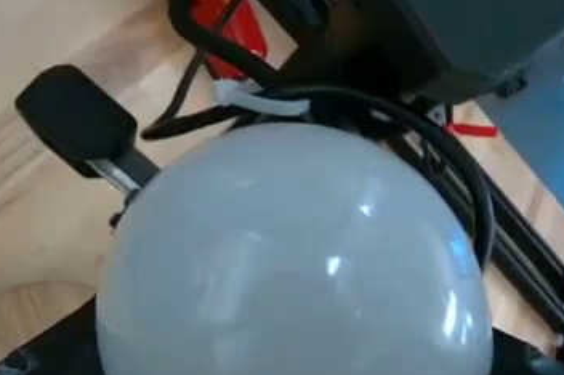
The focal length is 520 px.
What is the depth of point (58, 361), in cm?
7.1
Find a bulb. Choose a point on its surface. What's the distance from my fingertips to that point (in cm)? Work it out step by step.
Where the fingertips would meet: pixel (272, 306), depth ≈ 10.9 cm
Bulb: pixel (295, 335), depth ≈ 6.8 cm
Forward = object depth - fingertip depth = 6.8 - 10.9 = -4.1 cm
Right of the fingertips ≈ -0.1 cm
Down from the fingertips ≈ -0.3 cm
Distance = √(forward² + right² + down²) = √((-4.1)² + (-0.1)² + (-0.3)²) = 4.1 cm
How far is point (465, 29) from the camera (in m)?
0.135
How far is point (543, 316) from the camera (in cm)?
59.6
